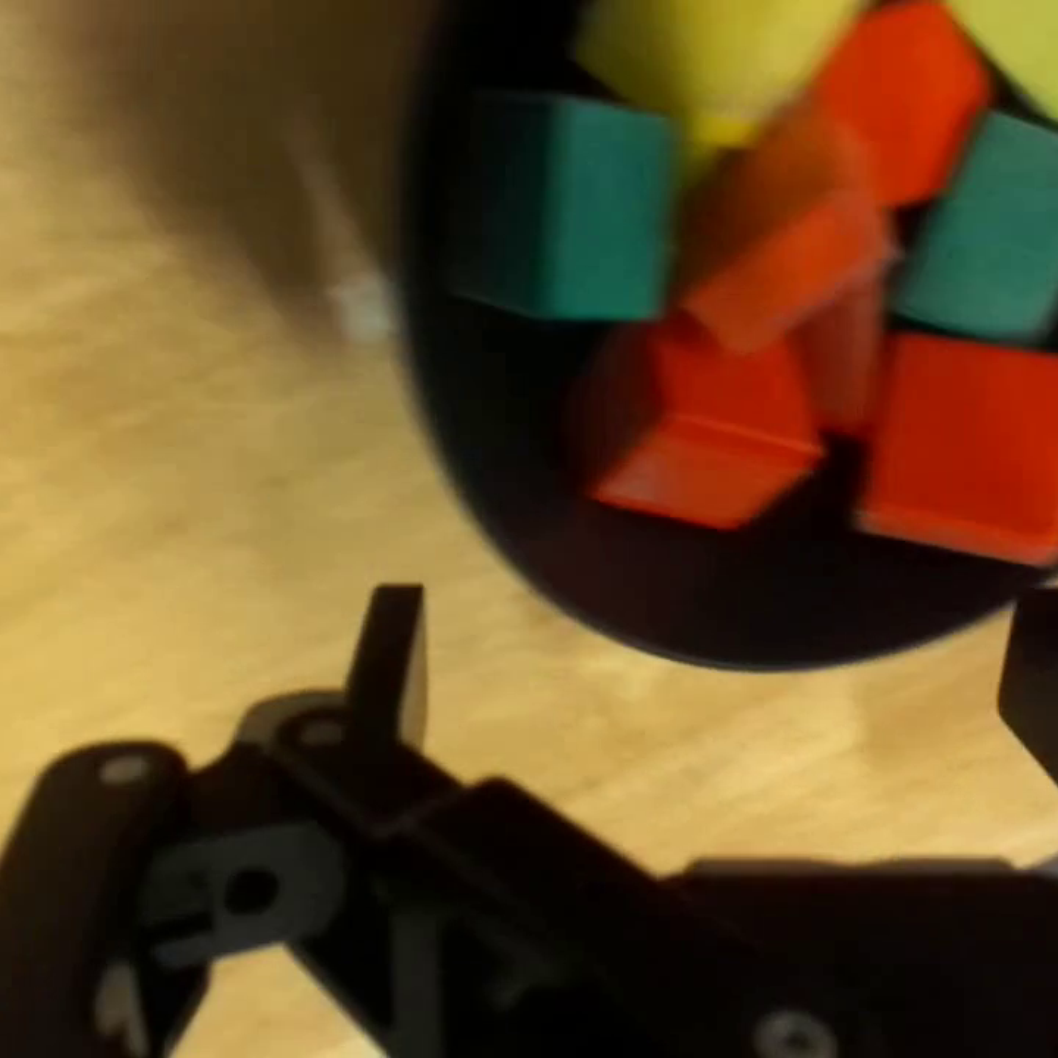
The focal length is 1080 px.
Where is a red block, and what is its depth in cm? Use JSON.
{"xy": [982, 453], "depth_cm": 21.1}
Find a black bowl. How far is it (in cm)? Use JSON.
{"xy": [794, 592], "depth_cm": 22.9}
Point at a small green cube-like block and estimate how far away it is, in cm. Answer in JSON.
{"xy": [1016, 225], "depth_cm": 20.2}
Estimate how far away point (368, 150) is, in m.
0.21
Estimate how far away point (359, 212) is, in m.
0.21
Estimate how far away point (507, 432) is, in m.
0.21
